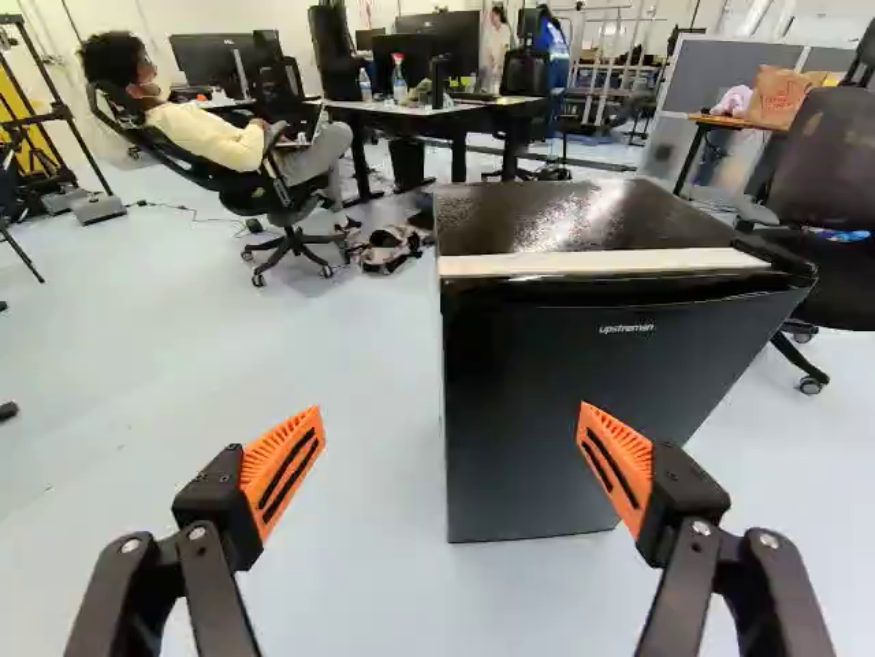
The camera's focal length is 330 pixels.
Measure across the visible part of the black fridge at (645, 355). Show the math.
True size ≈ 45.6 cm
Endpoints: (443, 363), (757, 352)
Apparent size = √((757 - 443)² + (363 - 352)²) = 314 px
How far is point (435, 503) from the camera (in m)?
0.956
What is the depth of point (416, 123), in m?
1.677
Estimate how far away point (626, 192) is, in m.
0.616
